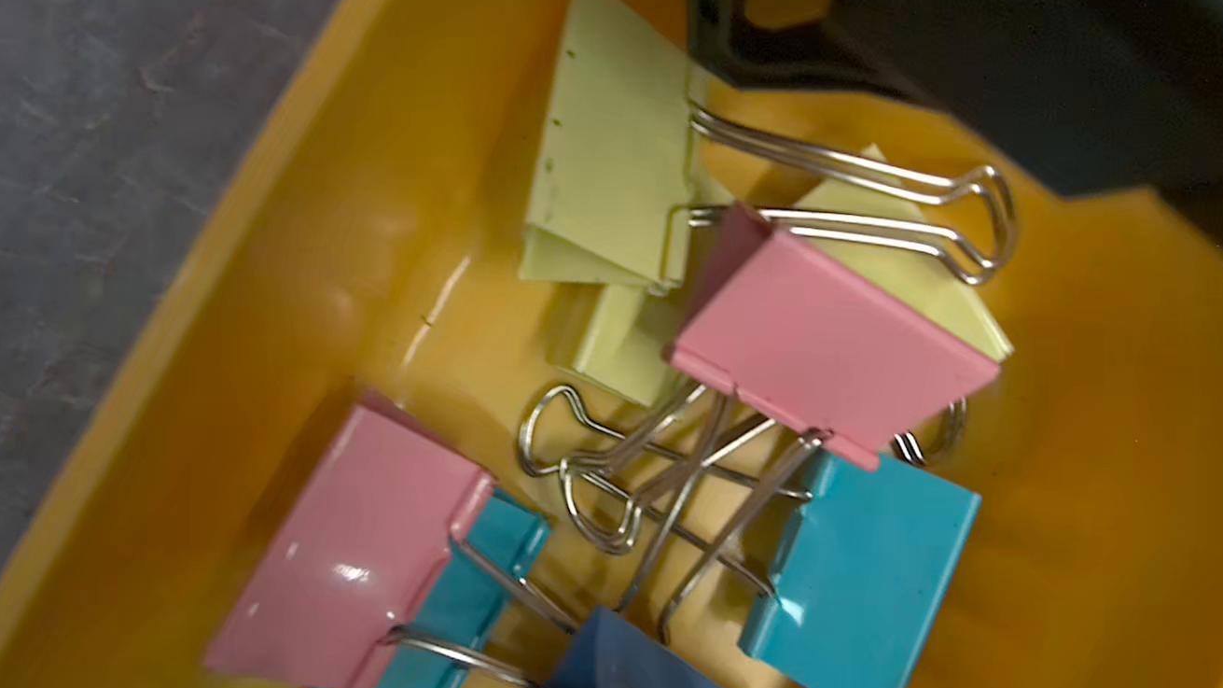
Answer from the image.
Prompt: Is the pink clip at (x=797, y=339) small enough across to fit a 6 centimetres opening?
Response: yes

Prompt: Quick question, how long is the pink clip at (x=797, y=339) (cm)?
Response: 5.0 centimetres

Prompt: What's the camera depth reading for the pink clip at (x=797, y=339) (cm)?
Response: 11.9 centimetres

